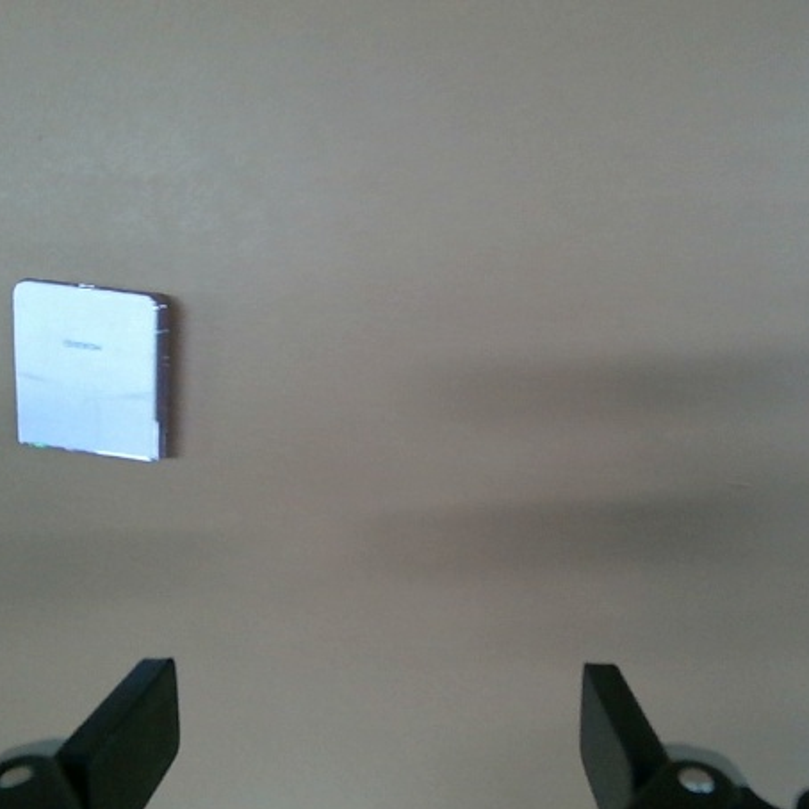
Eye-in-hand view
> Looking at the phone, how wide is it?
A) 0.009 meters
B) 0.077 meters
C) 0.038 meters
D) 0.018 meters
B) 0.077 meters
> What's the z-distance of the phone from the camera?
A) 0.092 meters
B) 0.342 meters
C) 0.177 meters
B) 0.342 meters
